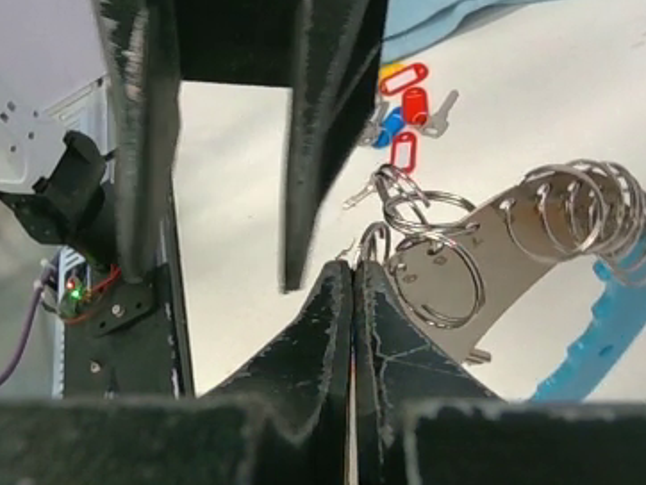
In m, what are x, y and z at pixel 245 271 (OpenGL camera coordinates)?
(-0.067, -0.025, -0.618)

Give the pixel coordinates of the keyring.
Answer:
(561,220)

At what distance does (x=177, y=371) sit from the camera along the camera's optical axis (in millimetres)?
592

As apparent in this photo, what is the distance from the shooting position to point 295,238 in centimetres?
16.3

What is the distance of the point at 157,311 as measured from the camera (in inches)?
24.99

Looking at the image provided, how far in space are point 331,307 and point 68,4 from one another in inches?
32.86

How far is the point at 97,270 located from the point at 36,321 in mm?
87

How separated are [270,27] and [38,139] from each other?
42.3 cm

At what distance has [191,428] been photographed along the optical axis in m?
0.035

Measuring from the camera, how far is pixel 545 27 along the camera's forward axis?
60.1 cm

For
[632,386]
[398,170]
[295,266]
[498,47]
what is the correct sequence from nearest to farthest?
[295,266] → [632,386] → [398,170] → [498,47]

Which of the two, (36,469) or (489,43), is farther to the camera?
(489,43)

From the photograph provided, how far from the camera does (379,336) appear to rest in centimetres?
10.1

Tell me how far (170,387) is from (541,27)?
44.6 centimetres

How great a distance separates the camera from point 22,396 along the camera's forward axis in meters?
0.662

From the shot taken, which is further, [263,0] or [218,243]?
[218,243]

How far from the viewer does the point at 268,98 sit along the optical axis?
0.731 meters

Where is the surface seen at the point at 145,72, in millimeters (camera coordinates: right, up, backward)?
(-40, 39, -159)
